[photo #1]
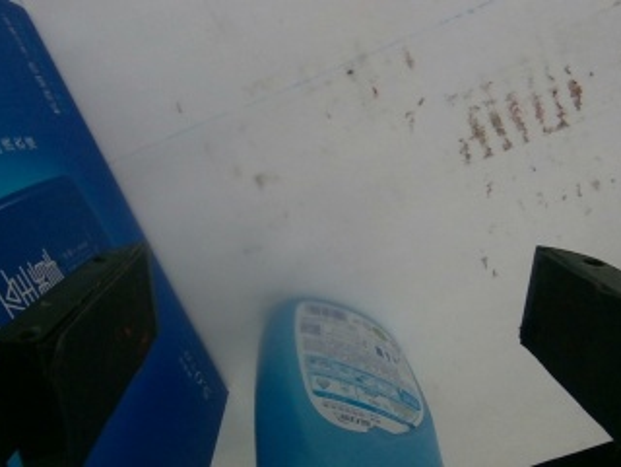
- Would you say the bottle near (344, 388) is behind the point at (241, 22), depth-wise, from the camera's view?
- no
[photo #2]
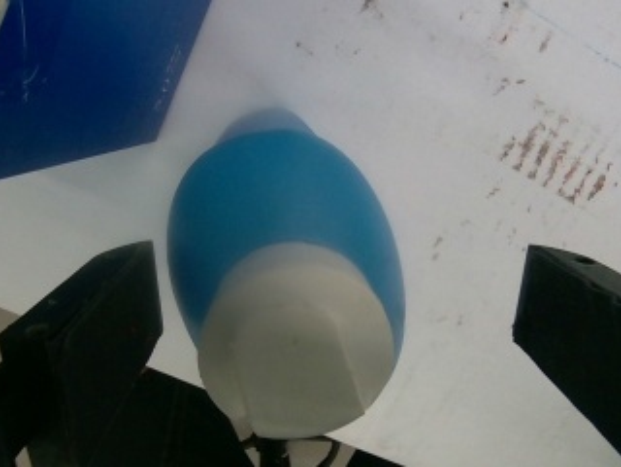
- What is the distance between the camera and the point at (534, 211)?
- 10.7 inches
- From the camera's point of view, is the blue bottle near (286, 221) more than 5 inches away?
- no
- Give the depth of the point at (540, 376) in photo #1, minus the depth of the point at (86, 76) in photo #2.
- 6.8 inches
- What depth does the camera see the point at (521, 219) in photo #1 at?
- 10.1 inches
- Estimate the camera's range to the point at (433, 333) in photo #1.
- 10.8 inches
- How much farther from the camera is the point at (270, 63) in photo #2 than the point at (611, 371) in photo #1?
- 6.2 inches
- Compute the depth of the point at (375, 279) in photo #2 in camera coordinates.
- 3.5 inches
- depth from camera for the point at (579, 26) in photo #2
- 9.5 inches
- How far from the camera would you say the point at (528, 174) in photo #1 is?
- 9.8 inches
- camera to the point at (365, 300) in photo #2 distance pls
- 2.7 inches
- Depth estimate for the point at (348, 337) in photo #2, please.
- 2.4 inches
